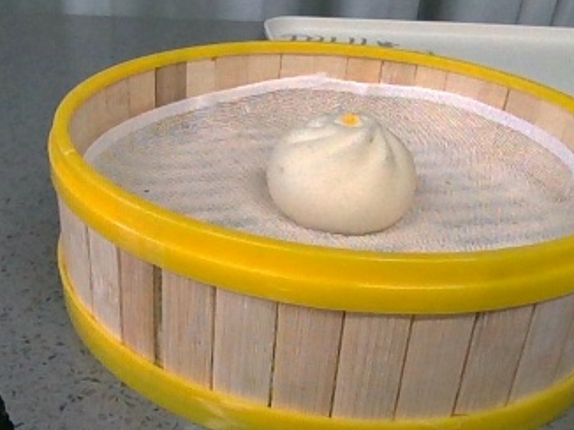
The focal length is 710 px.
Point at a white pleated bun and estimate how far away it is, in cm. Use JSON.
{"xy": [342, 173], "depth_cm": 25.2}
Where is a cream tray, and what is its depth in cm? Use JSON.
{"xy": [555, 57], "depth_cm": 64.9}
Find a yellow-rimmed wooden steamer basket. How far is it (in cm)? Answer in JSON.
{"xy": [344, 356], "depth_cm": 18.6}
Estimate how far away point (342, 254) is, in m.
0.17
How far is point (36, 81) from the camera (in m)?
0.50
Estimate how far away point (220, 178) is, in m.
0.30
